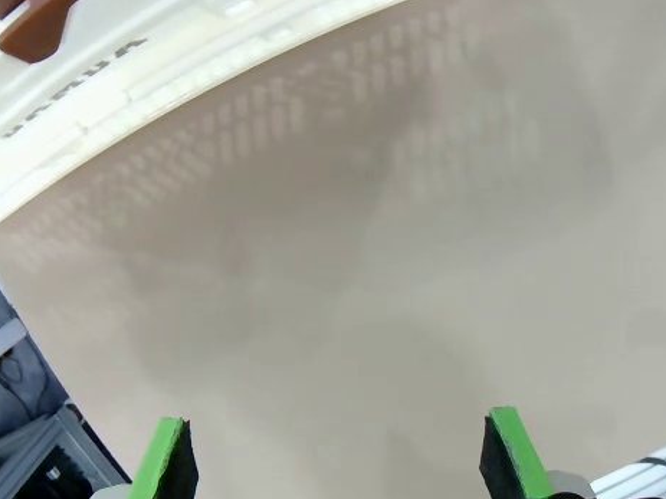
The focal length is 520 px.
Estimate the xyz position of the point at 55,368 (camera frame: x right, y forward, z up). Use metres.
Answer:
(-0.213, 0.353, -0.089)

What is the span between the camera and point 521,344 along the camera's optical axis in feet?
1.034

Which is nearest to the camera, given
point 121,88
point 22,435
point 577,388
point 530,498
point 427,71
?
point 530,498

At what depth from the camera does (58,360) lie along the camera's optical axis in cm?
35.1

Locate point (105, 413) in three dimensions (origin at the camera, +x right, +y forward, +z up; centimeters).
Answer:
(-17.5, 36.0, -12.3)

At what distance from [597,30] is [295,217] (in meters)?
0.212

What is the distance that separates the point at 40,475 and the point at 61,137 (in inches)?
55.22

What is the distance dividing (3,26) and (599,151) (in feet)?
0.968

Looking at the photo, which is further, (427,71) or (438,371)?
(438,371)

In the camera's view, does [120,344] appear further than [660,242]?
Yes

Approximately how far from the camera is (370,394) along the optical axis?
33.4 cm

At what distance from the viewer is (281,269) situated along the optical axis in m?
0.315

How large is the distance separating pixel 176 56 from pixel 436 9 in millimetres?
151

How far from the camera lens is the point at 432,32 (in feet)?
0.884

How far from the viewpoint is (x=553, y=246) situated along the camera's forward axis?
296 mm

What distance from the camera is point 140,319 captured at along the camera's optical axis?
0.334m

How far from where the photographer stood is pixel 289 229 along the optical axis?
30.8 cm

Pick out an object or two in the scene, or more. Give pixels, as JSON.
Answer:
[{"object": "basket", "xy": [170, 29]}]
